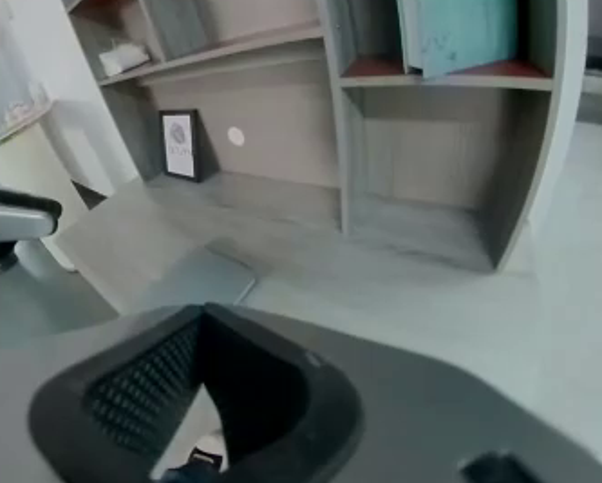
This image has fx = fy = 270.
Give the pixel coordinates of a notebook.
(178, 279)
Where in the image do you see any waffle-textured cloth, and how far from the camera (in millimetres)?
No waffle-textured cloth in view.
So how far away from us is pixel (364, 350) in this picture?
89 millimeters.
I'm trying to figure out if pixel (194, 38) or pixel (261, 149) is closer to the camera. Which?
Pixel (194, 38).
